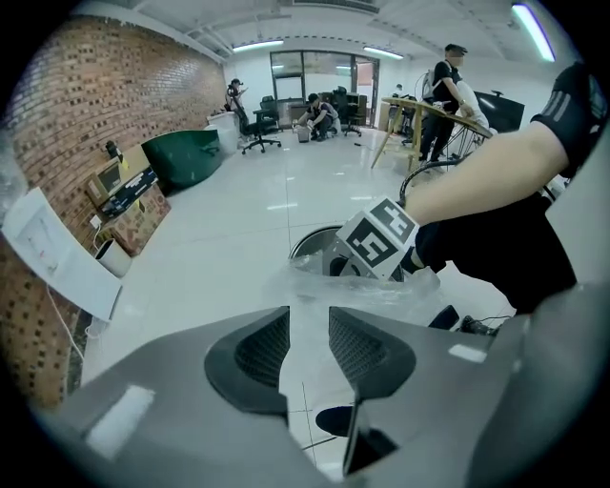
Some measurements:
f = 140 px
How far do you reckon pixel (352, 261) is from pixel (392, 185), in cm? Roughly 128.9 cm
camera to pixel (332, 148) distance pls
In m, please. Roughly 2.075 m
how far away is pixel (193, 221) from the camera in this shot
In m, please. Roughly 0.941 m
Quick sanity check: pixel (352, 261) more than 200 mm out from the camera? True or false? True
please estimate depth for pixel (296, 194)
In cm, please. Roughly 107.8 cm
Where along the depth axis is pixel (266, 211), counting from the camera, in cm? Roughly 95.4 cm
